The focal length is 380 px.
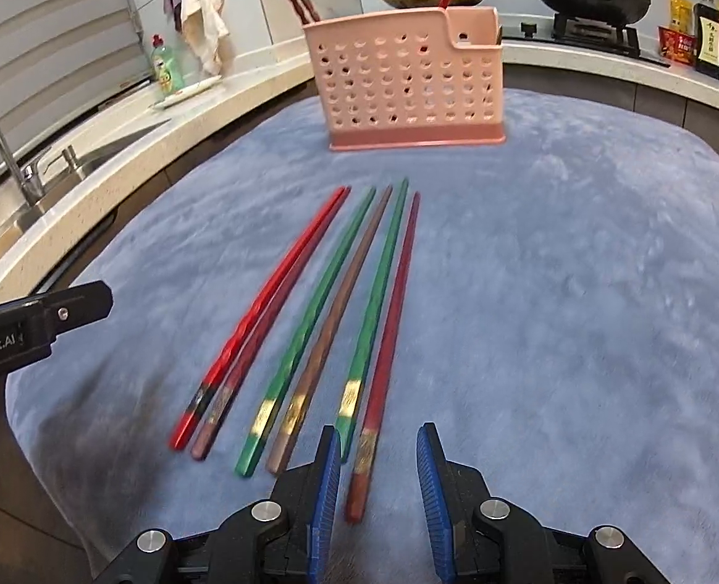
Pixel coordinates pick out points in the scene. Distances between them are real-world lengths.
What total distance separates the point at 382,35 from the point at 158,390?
33.7 centimetres

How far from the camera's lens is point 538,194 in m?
0.274

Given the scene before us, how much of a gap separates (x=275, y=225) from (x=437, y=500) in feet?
0.847

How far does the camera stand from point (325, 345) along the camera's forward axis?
19.7 centimetres

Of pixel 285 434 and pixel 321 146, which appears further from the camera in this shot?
pixel 321 146

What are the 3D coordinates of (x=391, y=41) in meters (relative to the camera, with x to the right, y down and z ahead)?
(0.026, -0.233, 0.299)

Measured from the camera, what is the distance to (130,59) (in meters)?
0.861

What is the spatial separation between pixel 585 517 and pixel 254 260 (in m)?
0.253

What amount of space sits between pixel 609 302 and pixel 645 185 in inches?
7.21

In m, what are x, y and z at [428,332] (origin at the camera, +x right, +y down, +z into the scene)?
(0.036, 0.021, 0.194)

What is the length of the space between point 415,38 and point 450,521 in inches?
14.20

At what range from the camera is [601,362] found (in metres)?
0.159

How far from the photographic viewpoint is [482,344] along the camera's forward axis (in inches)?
7.19

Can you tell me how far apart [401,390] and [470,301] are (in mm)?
67

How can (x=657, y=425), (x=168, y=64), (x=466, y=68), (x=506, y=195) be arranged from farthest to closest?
(x=168, y=64), (x=466, y=68), (x=506, y=195), (x=657, y=425)

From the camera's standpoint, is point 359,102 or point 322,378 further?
point 359,102

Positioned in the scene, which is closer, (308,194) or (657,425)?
(657,425)

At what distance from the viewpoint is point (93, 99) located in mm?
801

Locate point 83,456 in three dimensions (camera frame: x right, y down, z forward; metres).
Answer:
(-0.171, 0.092, 0.172)

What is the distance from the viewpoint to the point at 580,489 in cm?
11.9

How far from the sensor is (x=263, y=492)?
0.146 m

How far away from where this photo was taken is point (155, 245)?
1.085 ft

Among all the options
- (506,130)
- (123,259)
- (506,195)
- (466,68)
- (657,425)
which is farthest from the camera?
(506,130)
